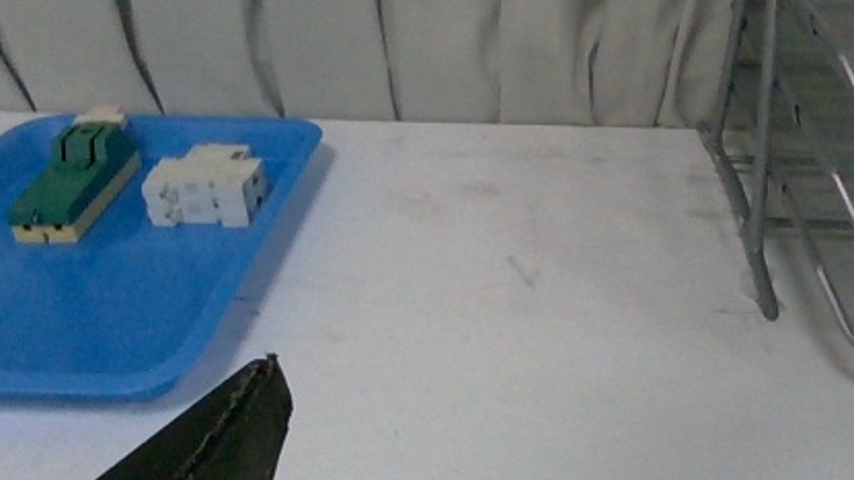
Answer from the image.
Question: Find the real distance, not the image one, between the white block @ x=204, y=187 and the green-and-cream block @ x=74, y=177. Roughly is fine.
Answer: Roughly 10 cm.

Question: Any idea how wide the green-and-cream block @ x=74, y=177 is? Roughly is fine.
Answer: Roughly 6 cm.

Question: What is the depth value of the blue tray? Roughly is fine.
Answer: Roughly 54 cm.

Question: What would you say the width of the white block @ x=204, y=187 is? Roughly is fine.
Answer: Roughly 9 cm.

